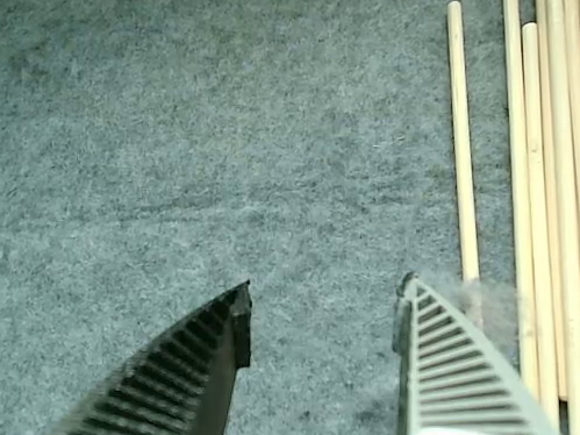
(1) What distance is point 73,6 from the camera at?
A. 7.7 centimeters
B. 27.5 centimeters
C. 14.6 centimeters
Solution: B. 27.5 centimeters
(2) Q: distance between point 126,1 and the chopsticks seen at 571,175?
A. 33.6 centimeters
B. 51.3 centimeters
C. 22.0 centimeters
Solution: C. 22.0 centimeters
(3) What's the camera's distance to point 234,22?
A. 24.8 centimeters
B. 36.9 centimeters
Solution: A. 24.8 centimeters
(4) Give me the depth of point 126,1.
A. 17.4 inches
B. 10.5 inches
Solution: B. 10.5 inches
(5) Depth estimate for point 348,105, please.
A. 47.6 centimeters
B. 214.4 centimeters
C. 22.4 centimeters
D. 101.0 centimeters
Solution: C. 22.4 centimeters
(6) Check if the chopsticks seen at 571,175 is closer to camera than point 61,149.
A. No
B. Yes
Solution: B. Yes
